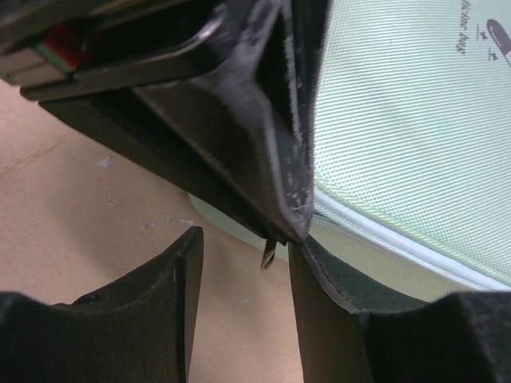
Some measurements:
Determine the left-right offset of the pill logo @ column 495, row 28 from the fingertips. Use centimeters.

14.0 to the right

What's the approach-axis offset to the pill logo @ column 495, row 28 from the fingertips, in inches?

4.4

